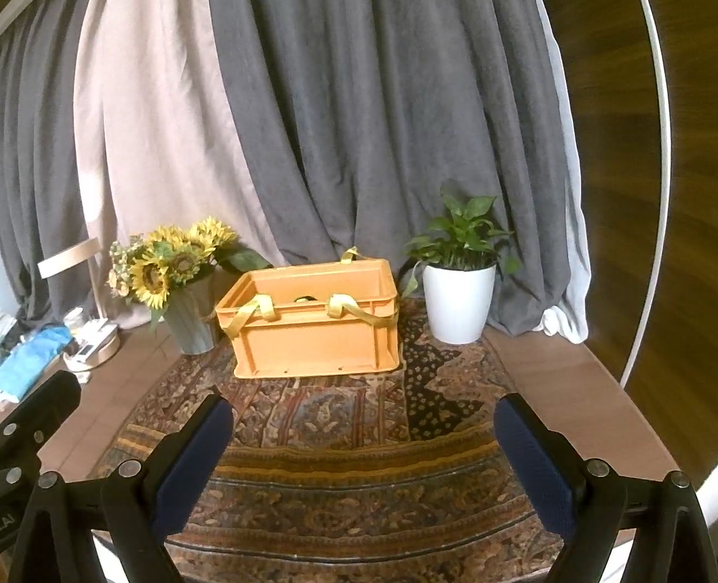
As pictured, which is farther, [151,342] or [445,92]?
[151,342]

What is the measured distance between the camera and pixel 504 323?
645mm

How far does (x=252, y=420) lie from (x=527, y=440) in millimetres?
473

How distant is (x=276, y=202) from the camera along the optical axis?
70.8cm

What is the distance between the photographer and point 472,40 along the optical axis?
0.480m

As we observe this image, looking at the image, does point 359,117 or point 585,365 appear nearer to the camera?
point 585,365

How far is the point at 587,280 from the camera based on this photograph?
0.544 meters

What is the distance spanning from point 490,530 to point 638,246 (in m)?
0.458

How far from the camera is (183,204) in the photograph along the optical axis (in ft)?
2.344

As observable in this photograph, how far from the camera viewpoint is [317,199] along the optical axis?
70.1 cm

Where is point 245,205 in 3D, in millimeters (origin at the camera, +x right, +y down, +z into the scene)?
(-268, -204, 752)

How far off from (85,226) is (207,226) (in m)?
0.490

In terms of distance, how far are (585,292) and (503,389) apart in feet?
0.874

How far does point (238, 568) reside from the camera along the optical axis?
0.816 ft

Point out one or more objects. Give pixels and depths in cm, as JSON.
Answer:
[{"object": "white potted plant", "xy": [458, 290], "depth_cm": 57.2}, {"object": "orange plastic crate", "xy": [317, 340], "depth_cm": 54.4}, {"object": "patterned rug", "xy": [358, 449], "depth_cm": 41.4}]

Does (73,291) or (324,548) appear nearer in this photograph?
(324,548)

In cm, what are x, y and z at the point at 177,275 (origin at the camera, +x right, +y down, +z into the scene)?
(-32.0, -3.0, 53.1)

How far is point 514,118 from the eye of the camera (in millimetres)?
475
